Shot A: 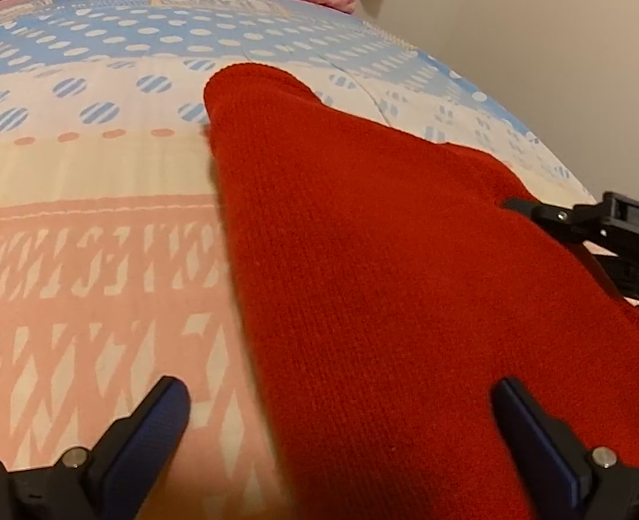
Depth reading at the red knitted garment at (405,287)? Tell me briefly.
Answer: Maybe 11.4 centimetres.
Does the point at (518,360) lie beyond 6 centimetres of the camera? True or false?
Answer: True.
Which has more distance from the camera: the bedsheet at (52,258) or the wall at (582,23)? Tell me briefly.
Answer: Looks like the wall.
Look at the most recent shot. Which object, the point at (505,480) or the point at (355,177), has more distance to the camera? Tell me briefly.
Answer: the point at (355,177)
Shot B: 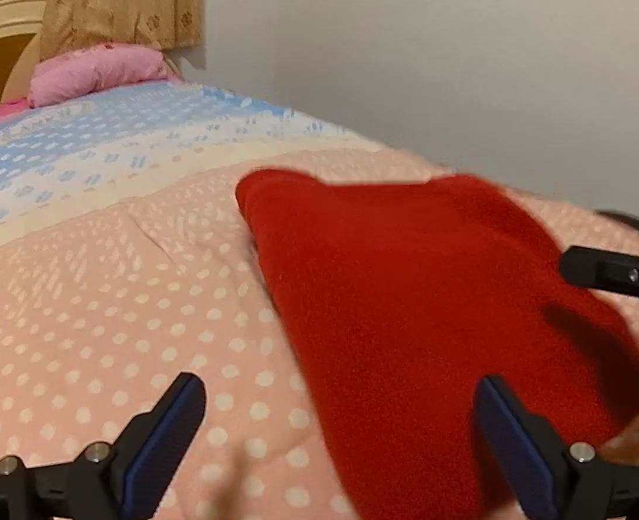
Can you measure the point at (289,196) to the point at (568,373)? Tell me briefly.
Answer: About 20.0 centimetres.
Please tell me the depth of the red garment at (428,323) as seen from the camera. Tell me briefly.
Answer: Its depth is about 15.5 centimetres.
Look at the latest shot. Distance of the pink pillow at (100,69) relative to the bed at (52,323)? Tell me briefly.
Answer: roughly 121.9 centimetres
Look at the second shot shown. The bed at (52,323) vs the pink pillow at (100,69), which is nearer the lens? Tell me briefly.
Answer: Looks like the bed.
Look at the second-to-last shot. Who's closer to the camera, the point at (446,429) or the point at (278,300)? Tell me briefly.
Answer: Going with the point at (446,429).
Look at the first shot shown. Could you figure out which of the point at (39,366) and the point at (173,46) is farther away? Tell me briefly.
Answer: I'd go with the point at (173,46).
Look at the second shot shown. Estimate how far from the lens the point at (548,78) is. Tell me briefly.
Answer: Roughly 94.3 centimetres from the viewpoint.
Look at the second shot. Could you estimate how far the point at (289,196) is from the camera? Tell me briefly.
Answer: About 24.4 centimetres.
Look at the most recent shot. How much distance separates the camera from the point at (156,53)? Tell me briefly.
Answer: Depth: 112.9 centimetres.
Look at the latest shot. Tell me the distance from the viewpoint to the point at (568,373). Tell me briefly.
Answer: The camera is 13.7 centimetres from the point at (568,373).
